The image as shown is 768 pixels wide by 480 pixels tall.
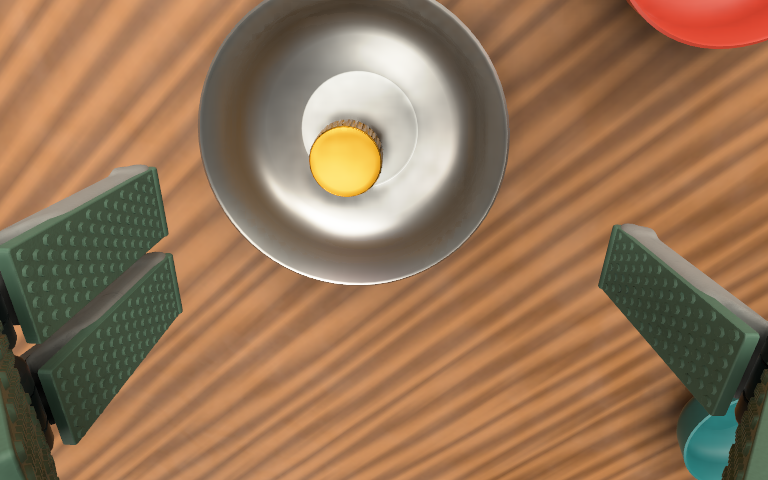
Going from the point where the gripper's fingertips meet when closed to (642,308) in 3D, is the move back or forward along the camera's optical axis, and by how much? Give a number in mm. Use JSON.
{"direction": "back", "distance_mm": 25}

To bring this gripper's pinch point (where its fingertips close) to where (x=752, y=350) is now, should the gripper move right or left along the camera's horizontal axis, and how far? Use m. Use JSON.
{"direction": "right", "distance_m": 0.087}

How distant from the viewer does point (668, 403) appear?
1.325 ft

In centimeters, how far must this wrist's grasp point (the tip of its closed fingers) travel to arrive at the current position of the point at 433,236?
12.4

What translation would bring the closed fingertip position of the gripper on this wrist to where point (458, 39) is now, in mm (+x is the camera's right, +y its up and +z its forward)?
(37, 107, 63)

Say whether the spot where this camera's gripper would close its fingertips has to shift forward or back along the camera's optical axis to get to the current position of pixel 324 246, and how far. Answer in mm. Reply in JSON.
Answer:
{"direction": "forward", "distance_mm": 132}

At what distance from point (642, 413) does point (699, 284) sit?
0.344m

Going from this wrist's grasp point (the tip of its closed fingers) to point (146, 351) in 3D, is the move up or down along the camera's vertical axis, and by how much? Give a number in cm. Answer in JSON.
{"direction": "down", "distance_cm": 3.5}

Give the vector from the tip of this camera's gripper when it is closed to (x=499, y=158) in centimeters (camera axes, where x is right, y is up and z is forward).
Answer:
(6.3, 4.9, 8.2)

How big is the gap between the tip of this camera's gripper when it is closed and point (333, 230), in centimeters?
14.5

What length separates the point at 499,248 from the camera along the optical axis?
0.344m

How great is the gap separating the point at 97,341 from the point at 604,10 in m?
0.308

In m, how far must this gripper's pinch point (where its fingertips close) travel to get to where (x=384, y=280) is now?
0.114

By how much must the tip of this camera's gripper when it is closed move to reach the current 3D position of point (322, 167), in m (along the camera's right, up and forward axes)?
(-0.040, 0.049, 0.114)

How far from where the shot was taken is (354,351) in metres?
0.385

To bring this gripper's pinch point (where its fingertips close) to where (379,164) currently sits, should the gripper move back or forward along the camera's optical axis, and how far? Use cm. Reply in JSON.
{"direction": "forward", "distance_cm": 11.3}

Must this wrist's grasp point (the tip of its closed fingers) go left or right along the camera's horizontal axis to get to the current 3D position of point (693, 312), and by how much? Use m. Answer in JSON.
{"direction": "right", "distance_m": 0.083}

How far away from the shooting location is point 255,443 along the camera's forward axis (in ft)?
1.416

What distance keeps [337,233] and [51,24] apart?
0.218 meters

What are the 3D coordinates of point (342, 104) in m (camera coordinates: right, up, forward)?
(-0.026, 0.087, 0.295)
